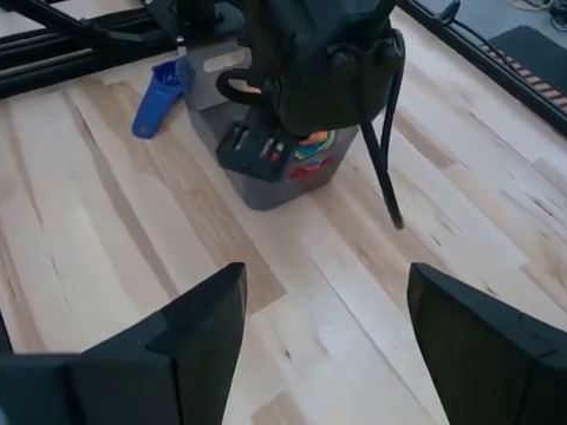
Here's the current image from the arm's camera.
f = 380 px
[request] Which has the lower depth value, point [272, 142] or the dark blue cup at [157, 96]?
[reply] Point [272, 142], it seems.
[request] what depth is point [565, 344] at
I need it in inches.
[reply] Its depth is about 2.4 inches.
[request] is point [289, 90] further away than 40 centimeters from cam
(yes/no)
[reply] no
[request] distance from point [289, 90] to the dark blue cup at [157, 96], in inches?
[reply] Approximately 13.9 inches.
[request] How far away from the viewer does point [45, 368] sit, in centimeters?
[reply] It's roughly 3.5 centimeters from the lens.
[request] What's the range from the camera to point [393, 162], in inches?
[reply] About 19.6 inches from the camera.
